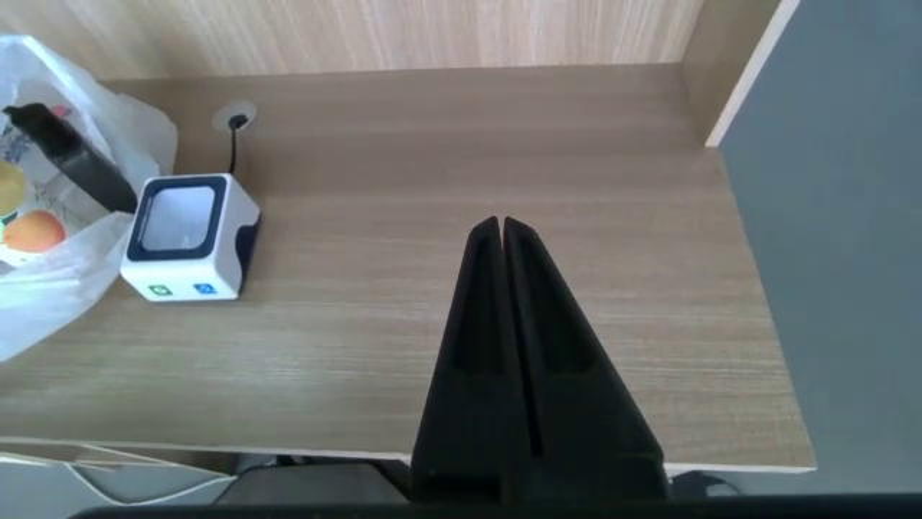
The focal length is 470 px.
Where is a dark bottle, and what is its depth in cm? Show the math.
Location: (72, 153)
Edges: (61, 169), (86, 141)
Span in the image = √((86 − 61)² + (169 − 141)²) = 38 px
Physical span ≈ 3.5 cm
Distance = focal length × physical span ÷ span in the image = 470 × 3.5 ÷ 38 = 43.3 cm
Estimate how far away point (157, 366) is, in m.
0.421
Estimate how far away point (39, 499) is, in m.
1.020
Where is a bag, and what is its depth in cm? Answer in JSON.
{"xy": [55, 281], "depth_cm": 41.7}
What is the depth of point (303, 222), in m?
0.496
